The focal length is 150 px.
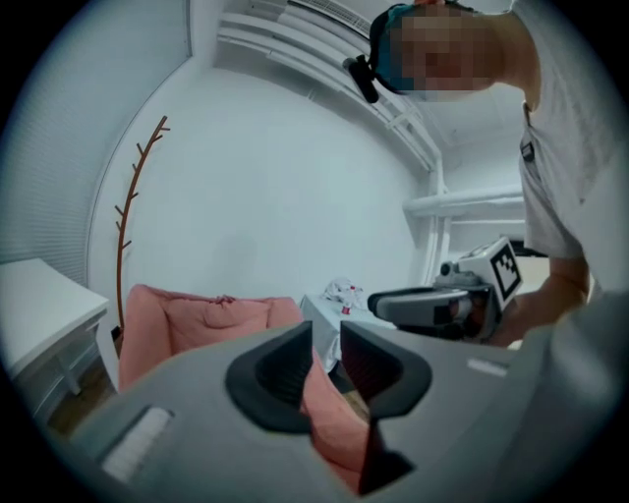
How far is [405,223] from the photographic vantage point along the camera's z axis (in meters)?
1.859

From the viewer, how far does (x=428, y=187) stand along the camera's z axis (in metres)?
1.896

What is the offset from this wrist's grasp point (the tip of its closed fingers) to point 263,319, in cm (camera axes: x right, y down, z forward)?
(-23.1, 23.4, 44.3)

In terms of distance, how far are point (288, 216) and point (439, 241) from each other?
1872 mm

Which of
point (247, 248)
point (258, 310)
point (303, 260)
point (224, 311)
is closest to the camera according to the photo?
point (224, 311)

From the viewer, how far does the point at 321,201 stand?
125.6cm

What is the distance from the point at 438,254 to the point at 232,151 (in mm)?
2412

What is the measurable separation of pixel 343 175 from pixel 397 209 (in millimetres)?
912

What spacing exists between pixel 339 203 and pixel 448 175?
1710mm

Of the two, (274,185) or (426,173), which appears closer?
(274,185)

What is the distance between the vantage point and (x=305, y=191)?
1181 mm

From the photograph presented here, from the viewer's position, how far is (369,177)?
4.913 ft

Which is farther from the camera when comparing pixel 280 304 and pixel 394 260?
pixel 394 260

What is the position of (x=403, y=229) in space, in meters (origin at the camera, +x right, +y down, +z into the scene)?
(1.155, -0.278, 1.844)

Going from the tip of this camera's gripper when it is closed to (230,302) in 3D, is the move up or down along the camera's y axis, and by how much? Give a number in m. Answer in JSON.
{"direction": "down", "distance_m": 0.144}

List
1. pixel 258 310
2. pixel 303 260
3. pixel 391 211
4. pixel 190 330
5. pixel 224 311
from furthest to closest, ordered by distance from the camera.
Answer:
pixel 391 211
pixel 303 260
pixel 258 310
pixel 224 311
pixel 190 330

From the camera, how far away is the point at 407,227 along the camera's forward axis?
188.9cm

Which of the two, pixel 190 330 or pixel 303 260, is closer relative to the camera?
pixel 190 330

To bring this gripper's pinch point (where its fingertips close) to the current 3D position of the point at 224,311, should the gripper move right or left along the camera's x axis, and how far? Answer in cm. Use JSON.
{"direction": "left", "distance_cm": 33.4}

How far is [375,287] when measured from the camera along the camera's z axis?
1651 millimetres

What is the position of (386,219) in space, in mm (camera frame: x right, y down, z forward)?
(817, -362, 1662)

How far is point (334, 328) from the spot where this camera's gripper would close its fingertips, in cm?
75.2

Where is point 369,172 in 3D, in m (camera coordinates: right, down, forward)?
(0.565, -0.865, 1.497)

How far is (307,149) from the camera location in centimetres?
115.9

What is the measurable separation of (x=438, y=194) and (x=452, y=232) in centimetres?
57.4

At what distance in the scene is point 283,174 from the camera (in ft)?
3.571

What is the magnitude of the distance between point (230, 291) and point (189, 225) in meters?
0.550
